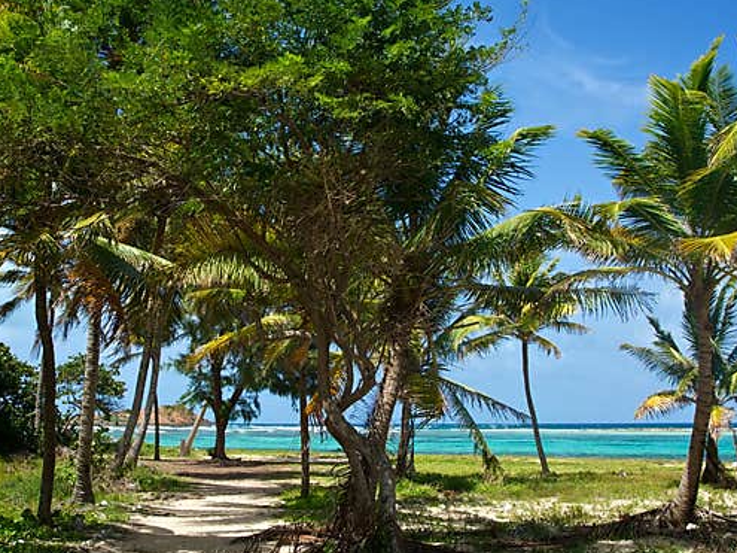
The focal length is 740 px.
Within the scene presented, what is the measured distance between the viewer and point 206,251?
10.9 meters

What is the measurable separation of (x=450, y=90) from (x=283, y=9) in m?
2.26

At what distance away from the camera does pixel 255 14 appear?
24.7ft

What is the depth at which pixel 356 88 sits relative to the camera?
27.8ft

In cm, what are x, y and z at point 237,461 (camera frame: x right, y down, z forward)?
(-623, 871, 3493)

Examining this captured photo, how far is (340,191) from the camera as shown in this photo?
8.84m

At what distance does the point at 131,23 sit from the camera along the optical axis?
35.4 feet

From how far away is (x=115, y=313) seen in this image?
45.5 feet

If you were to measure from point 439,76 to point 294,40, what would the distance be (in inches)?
69.2

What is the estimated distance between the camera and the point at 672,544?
1104 cm

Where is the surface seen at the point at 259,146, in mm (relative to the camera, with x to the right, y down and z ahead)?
(-1284, -1528, 8620)

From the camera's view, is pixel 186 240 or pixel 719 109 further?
pixel 719 109

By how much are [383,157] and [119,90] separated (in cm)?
316

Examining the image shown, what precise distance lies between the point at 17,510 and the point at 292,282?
676 centimetres

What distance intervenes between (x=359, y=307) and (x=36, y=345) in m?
14.7

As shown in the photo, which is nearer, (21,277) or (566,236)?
(566,236)

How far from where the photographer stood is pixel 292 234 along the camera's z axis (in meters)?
9.51

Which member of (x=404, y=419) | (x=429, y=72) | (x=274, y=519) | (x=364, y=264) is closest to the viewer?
(x=429, y=72)

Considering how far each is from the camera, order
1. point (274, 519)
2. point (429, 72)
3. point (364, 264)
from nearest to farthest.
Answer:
1. point (429, 72)
2. point (364, 264)
3. point (274, 519)

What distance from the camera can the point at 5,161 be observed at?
8209 mm

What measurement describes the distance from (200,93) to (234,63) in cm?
56

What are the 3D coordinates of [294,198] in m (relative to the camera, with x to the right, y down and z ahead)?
(-0.94, -0.98, 9.22)

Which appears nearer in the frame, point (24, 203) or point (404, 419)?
point (24, 203)
